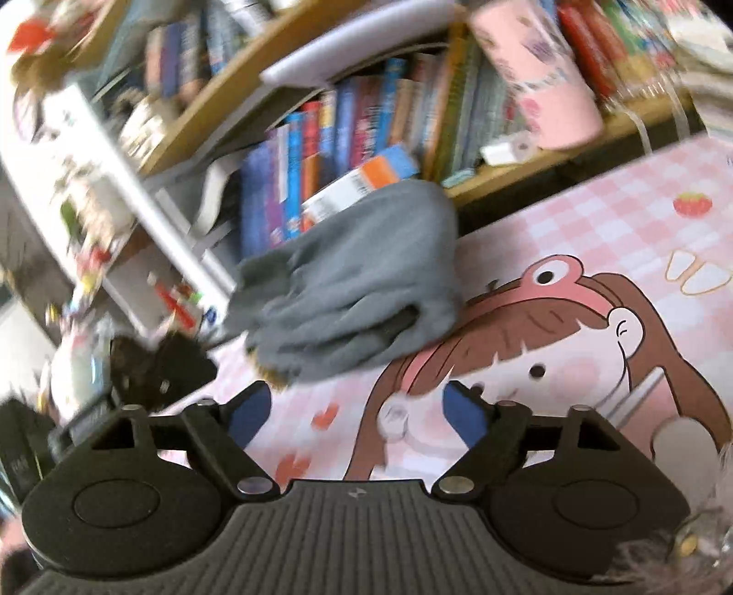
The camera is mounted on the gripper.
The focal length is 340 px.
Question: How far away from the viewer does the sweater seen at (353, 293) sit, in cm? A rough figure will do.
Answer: I'd say 23cm.

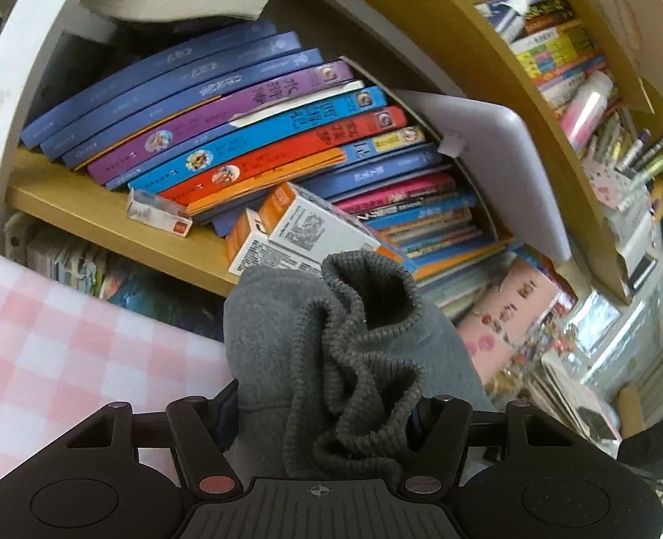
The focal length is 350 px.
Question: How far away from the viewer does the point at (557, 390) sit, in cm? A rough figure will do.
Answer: I'd say 46cm.

